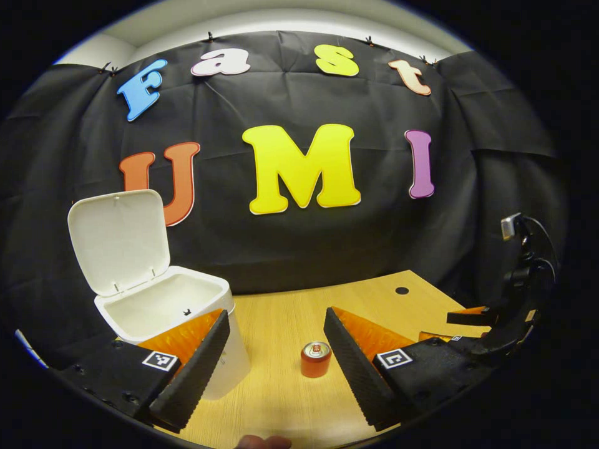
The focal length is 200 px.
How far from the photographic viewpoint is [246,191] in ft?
1.845

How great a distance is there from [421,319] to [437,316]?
71 millimetres

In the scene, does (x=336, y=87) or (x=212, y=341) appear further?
(x=336, y=87)

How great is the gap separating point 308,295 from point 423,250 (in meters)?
0.517

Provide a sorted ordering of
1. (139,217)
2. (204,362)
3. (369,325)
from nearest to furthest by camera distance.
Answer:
1. (204,362)
2. (369,325)
3. (139,217)

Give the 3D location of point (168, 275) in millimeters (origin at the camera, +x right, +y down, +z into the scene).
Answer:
(-262, 117, 328)

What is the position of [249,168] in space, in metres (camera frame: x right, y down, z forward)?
(-0.142, -0.186, 0.549)

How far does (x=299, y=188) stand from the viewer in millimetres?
581

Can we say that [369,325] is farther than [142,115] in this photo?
No

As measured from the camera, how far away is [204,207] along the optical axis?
553 mm

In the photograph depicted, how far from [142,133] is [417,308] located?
3.758 feet

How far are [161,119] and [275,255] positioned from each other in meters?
0.661

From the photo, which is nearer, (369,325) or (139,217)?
(369,325)

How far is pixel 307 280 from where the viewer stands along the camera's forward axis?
26.61 inches

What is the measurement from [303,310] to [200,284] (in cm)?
37.9

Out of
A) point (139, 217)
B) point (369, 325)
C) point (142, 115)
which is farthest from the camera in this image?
point (142, 115)

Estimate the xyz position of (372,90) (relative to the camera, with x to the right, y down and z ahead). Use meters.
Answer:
(0.279, -0.544, 0.529)

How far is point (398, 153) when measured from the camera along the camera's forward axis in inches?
23.24

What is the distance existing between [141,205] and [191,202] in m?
0.270

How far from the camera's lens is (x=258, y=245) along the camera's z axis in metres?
0.606

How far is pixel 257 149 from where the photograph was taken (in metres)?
0.538

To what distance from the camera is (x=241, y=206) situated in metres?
0.570

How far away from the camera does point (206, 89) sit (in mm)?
466
